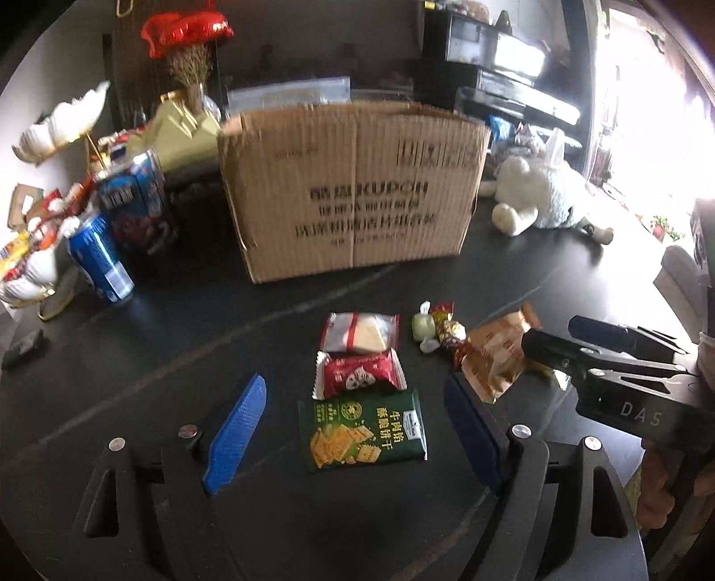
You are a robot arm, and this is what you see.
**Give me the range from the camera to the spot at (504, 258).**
12.1 inches

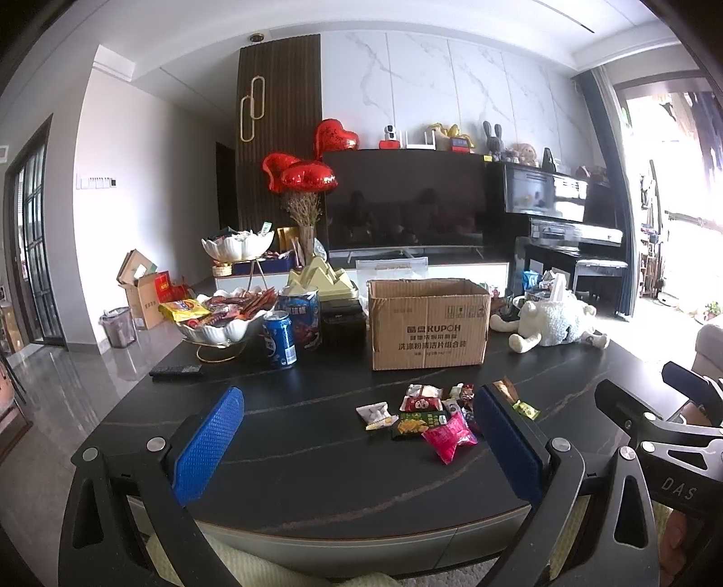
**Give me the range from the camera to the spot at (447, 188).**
69.4 inches

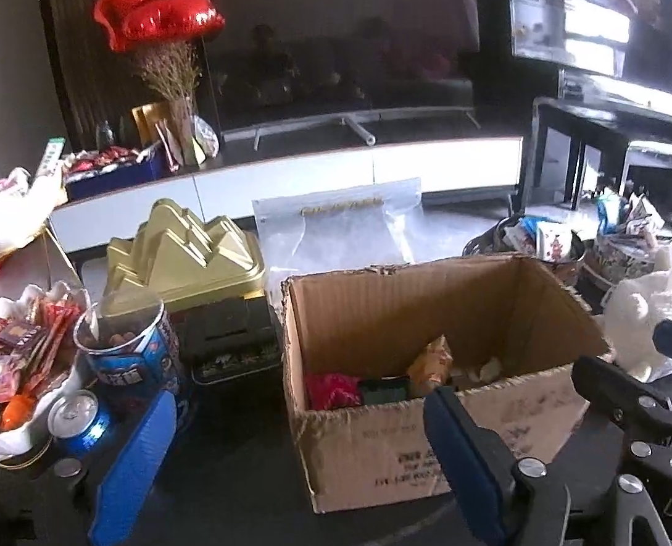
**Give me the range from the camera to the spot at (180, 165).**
51.1 inches

